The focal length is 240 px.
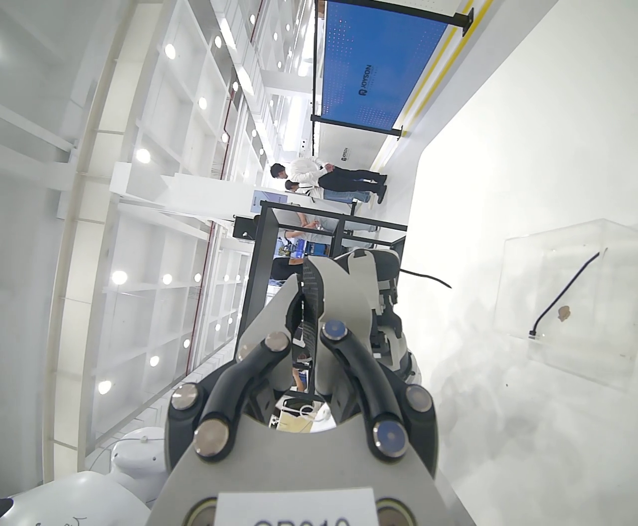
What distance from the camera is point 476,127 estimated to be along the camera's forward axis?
0.432 meters

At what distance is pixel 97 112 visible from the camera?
392.4cm

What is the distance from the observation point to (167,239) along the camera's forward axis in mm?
5475

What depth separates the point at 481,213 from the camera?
0.386 metres

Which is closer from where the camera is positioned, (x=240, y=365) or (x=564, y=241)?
(x=240, y=365)

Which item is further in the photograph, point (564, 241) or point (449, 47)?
point (449, 47)

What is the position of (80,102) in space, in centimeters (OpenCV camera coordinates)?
(-398.5, -241.7, 370.0)

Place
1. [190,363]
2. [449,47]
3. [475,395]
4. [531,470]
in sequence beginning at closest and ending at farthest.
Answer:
[531,470], [475,395], [449,47], [190,363]

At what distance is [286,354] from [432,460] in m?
0.056

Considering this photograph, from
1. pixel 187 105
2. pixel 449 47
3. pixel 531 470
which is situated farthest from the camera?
pixel 187 105

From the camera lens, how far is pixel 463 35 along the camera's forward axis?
2.002m

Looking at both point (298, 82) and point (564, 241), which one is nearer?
point (564, 241)

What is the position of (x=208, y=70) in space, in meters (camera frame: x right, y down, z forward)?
(-2.470, -4.026, 5.336)

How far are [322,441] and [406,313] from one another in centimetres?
59.7

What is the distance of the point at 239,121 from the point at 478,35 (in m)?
6.101

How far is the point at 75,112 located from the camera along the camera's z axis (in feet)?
12.146

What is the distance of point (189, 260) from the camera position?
6258mm

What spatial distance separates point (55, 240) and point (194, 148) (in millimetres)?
3307

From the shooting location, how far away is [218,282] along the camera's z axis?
280.23 inches

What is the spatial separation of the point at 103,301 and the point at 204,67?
17.143 feet

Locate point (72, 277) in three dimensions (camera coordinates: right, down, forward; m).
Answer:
(-4.173, 0.542, 3.822)

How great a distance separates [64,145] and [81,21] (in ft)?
6.365

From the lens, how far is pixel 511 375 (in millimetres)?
268
